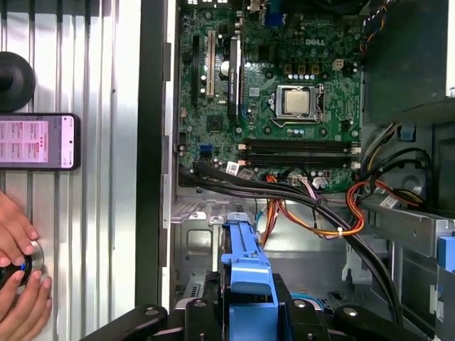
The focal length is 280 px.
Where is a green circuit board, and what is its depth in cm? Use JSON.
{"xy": [306, 46], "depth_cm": 37.5}
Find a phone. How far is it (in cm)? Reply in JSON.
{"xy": [37, 141], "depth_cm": 38.2}
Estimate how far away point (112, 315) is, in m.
0.402
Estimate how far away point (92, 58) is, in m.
0.394
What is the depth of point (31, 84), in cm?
39.2
